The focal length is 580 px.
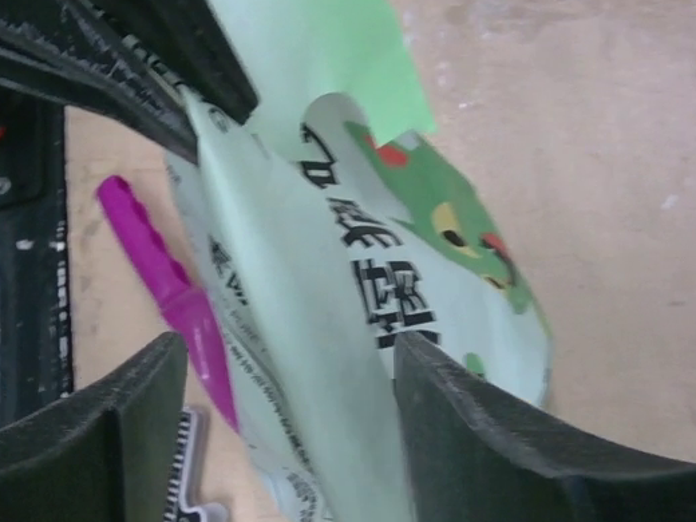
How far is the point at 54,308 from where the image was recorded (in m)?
0.394

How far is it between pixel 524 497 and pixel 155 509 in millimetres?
72

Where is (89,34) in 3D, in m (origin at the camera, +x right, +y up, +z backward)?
(-0.051, 0.045, -0.112)

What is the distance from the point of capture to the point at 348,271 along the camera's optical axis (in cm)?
15.6

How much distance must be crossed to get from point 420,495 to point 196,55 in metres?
0.106

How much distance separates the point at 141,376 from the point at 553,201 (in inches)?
10.97

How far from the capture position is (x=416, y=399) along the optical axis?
0.380 ft

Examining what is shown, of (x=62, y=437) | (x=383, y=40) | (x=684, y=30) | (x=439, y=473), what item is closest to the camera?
(x=62, y=437)

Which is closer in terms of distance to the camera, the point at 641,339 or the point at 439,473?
the point at 439,473

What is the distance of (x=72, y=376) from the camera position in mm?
383

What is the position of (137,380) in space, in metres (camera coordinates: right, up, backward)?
(-0.038, -0.022, -0.102)

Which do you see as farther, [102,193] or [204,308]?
[102,193]

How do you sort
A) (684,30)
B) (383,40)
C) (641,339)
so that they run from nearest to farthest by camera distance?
(383,40)
(641,339)
(684,30)

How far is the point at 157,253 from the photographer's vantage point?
353mm

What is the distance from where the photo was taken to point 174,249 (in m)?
0.383

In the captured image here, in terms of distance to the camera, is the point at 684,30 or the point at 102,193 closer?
the point at 684,30

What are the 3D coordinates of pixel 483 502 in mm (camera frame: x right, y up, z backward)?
(17, -31, -75)

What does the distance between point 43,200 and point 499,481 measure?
429 mm

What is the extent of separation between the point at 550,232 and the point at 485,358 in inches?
6.53

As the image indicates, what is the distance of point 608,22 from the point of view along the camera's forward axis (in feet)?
1.132

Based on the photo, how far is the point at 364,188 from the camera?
0.611ft

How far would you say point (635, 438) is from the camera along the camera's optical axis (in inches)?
11.79
